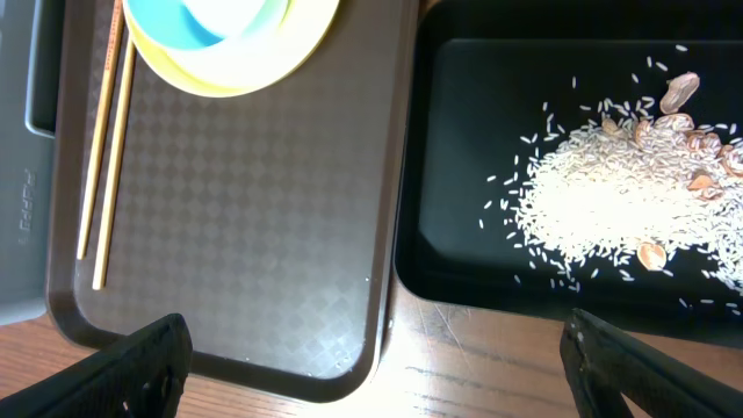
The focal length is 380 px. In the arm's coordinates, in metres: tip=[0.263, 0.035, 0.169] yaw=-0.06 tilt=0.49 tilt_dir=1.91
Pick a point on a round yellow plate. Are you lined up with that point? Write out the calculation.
Round yellow plate: at (295, 40)
Where the gripper would land: (420, 260)
Offset right in the image ≈ -0.092 m
Offset up in the image ≈ 0.164 m
Image right, in the arm's axes = (cos(yaw), sin(yaw)) = (cos(-0.06), sin(-0.06)) = (0.998, -0.060)
Image up, in the arm's axes = (-sin(yaw), cos(yaw)) = (0.060, 0.998)
Move = offset right × image right + offset up × image up = -0.092 × (0.998, -0.060) + 0.164 × (0.060, 0.998) = (-0.082, 0.169) m
New position = tip + move = (0.263, 0.035) + (-0.082, 0.169) = (0.181, 0.204) m
Distance to move = √((-0.082)² + 0.169²) = 0.188 m
Lined up (within 0.02 m)? 0.188 ≥ 0.02, so no
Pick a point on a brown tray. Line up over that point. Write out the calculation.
Brown tray: at (251, 243)
Where the gripper would land: (420, 260)
Offset right in the image ≈ -0.134 m
Offset up in the image ≈ 0.010 m
Image right, in the arm's axes = (cos(yaw), sin(yaw)) = (cos(-0.06), sin(-0.06)) = (0.998, -0.060)
Image up, in the arm's axes = (-sin(yaw), cos(yaw)) = (0.060, 0.998)
Move = offset right × image right + offset up × image up = -0.134 × (0.998, -0.060) + 0.010 × (0.060, 0.998) = (-0.133, 0.018) m
New position = tip + move = (0.263, 0.035) + (-0.133, 0.018) = (0.130, 0.053) m
Distance to move = √((-0.133)² + 0.018²) = 0.134 m
Lined up before moving (within 0.02 m)? 0.134 ≥ 0.02, so no
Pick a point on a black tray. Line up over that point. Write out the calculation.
Black tray: at (504, 51)
Where the gripper would land: (420, 260)
Offset right in the image ≈ 0.057 m
Offset up in the image ≈ 0.145 m
Image right, in the arm's axes = (cos(yaw), sin(yaw)) = (cos(-0.06), sin(-0.06)) = (0.998, -0.060)
Image up, in the arm's axes = (-sin(yaw), cos(yaw)) = (0.060, 0.998)
Move = offset right × image right + offset up × image up = 0.057 × (0.998, -0.060) + 0.145 × (0.060, 0.998) = (0.066, 0.141) m
New position = tip + move = (0.263, 0.035) + (0.066, 0.141) = (0.329, 0.176) m
Distance to move = √(0.066² + 0.141²) = 0.156 m
Lined up before moving (within 0.02 m)? 0.156 ≥ 0.02, so no
